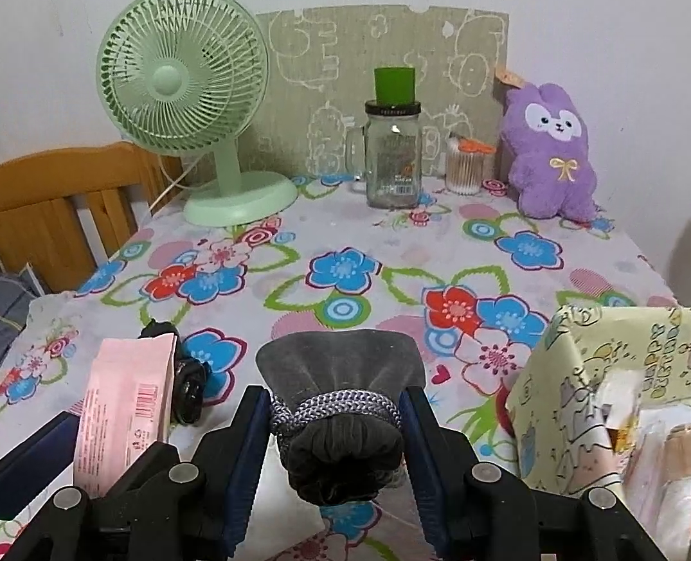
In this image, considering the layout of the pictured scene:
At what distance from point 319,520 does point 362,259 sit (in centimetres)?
28.0

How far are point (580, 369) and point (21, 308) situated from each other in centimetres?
100.0

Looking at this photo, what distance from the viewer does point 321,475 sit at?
10.1cm

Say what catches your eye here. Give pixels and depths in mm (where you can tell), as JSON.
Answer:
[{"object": "pack", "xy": [121, 415], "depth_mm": 121}, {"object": "green fan", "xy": [201, 115], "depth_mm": 397}, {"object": "yellow patterned box", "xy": [678, 428]}, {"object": "white tissue", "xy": [281, 506], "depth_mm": 186}, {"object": "purple plush", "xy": [552, 153], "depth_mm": 467}, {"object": "cotton-swab pot", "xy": [466, 169], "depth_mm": 542}]

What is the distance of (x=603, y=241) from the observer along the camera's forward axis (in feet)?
1.455

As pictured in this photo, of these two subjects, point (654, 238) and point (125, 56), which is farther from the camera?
point (654, 238)

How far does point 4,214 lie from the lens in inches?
28.00

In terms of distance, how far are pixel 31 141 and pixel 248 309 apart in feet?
2.425

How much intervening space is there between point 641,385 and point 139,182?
76.2 centimetres

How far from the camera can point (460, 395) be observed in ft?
0.876

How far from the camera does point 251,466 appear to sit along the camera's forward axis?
0.089 meters

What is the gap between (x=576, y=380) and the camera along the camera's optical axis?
14.8cm

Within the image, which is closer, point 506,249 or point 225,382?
point 225,382

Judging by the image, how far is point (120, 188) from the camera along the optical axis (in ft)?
2.209

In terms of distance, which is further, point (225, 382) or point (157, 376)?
point (225, 382)

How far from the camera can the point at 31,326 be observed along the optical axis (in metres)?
0.522

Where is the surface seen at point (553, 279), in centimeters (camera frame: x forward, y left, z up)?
(37.6, -21.9, 0.3)

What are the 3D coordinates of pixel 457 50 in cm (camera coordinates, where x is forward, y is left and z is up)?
(51.7, -17.2, 35.3)
